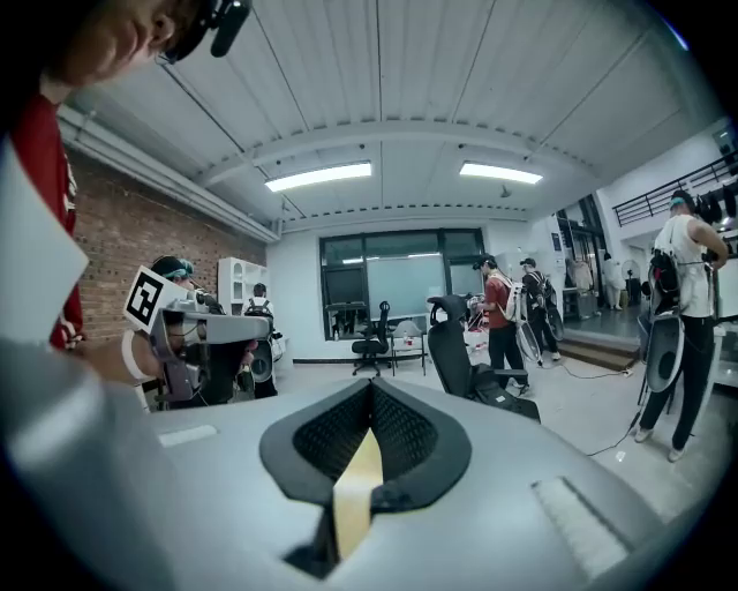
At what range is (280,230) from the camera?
3.131 m

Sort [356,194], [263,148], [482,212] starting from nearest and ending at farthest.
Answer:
[263,148] → [356,194] → [482,212]

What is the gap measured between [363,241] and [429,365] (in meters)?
2.655

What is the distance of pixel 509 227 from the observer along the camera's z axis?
9.678ft

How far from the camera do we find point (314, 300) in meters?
3.290

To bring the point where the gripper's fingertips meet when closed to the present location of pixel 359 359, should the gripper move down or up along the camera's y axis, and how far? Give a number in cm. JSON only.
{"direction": "down", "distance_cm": 121.0}

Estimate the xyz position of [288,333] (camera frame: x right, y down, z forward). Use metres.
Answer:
(-1.688, 0.827, 3.264)

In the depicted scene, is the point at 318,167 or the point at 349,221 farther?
the point at 349,221

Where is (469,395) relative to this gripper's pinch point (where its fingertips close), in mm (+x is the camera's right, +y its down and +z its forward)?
(564, 538, 726)

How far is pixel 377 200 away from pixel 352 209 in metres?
0.542

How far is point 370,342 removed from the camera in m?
2.678

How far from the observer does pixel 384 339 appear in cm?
273.8

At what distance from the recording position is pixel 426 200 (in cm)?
281.9

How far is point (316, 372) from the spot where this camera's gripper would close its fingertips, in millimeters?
3136

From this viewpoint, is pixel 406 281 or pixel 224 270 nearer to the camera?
pixel 224 270

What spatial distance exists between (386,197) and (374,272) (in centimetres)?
143.8

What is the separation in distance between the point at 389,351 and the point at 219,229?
3.459 metres

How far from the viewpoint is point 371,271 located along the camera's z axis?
3479 mm

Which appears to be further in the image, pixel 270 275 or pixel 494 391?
pixel 270 275

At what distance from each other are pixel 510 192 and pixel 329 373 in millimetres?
3884

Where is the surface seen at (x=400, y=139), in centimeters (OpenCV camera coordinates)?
(27.0, -146.1, 133.1)

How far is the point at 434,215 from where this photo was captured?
3.022 metres

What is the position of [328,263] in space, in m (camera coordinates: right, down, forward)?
(-0.928, -0.594, 3.545)

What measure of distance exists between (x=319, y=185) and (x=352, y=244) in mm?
1459

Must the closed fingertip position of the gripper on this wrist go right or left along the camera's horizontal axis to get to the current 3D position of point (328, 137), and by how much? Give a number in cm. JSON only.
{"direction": "left", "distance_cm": 41.0}

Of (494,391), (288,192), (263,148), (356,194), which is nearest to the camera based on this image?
(494,391)

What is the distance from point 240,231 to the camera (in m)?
2.503
